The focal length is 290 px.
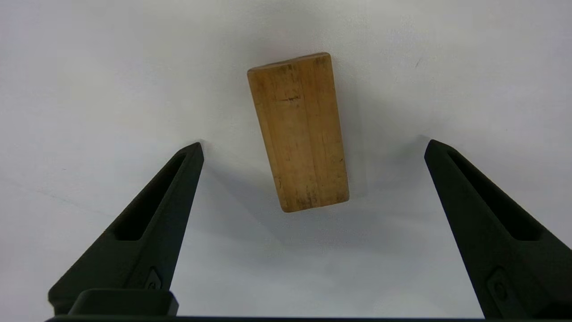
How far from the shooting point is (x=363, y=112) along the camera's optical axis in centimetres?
14.3

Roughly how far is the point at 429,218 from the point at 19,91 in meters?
0.223

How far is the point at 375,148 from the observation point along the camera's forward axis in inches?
5.96

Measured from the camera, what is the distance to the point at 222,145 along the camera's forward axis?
14.8 centimetres

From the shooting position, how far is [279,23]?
125 mm

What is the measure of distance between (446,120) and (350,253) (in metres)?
0.096

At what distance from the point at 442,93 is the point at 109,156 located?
17.1cm

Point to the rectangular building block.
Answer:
(298, 132)

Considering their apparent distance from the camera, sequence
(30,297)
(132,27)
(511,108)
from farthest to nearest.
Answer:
(30,297)
(511,108)
(132,27)

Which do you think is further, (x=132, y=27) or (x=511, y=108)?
(x=511, y=108)

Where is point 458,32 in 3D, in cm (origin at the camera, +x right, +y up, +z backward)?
(7.8, 5.9, -13.0)

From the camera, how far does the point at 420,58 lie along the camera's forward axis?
0.134 meters

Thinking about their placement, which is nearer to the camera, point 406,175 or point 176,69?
point 176,69

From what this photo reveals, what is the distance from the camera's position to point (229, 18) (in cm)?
12.3

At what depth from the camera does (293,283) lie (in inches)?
7.53

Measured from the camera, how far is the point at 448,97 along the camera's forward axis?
142 mm

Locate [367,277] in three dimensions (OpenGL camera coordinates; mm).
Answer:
(54, -77, -192)

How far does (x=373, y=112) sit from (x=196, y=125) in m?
0.088
